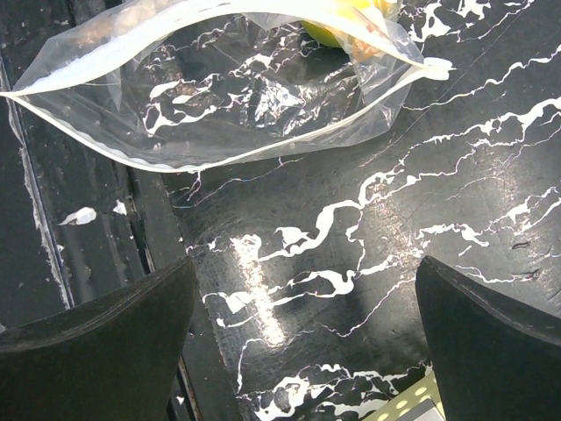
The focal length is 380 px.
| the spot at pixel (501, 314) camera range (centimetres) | 8.4 |
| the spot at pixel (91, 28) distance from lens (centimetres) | 20.1 |
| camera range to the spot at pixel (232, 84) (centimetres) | 30.5 |
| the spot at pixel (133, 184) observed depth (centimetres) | 31.0 |
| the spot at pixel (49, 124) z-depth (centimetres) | 32.8 |
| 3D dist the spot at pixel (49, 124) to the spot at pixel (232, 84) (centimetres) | 15.7 |
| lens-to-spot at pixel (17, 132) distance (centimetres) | 32.5 |
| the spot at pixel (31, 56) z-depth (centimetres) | 33.8 |
